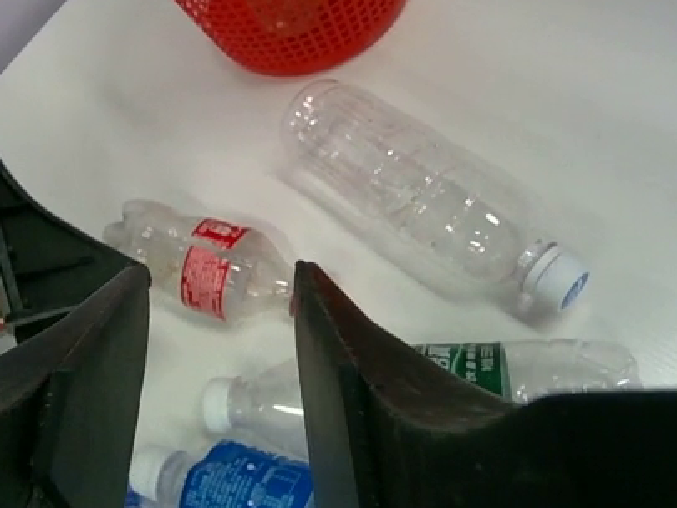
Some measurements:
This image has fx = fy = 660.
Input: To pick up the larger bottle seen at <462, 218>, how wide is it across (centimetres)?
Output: 6.8
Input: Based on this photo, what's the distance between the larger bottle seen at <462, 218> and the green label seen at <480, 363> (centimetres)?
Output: 9.0
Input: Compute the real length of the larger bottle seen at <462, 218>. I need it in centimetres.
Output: 22.5
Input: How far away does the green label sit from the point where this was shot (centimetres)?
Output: 32.2
